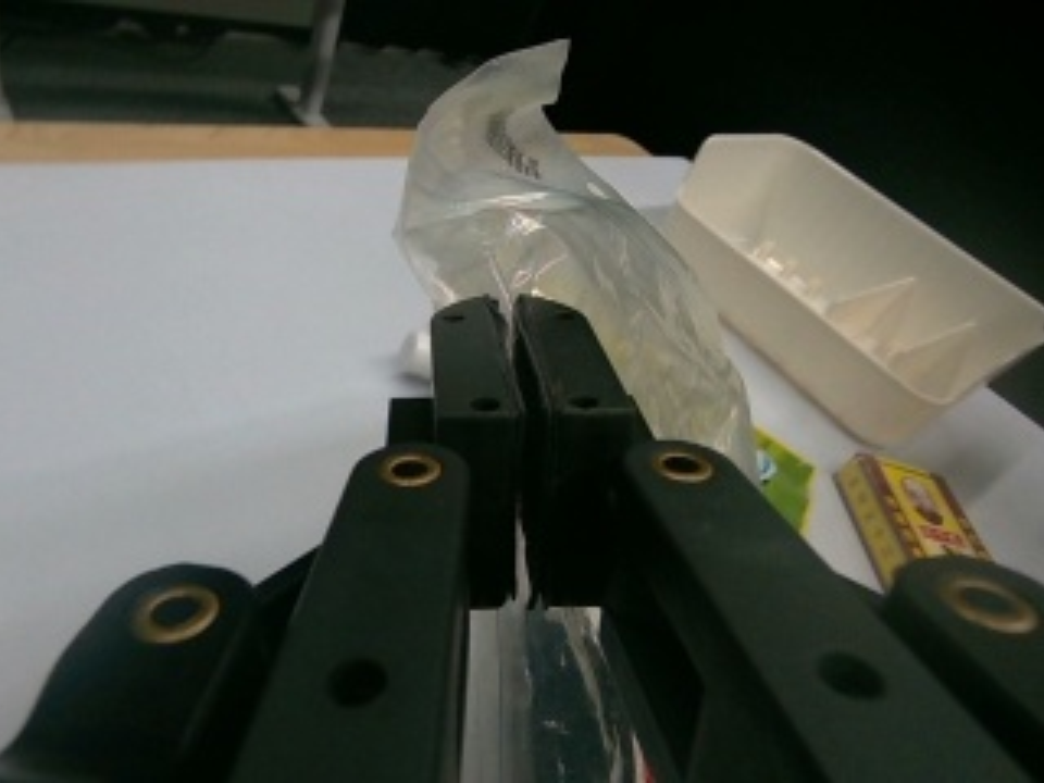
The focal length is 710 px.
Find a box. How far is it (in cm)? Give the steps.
Position in the image: (875, 314)
Edges: (682, 186), (971, 387)
Size in pixels = √((971 − 682)² + (387 − 186)²) = 352 px
Real size ≈ 23.5 cm
Distance = focal length × real size ÷ size in pixels = 710 × 23.5 ÷ 352 = 47.4 cm
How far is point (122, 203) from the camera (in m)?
0.367
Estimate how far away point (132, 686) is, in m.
0.053
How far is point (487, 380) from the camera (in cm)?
9.3
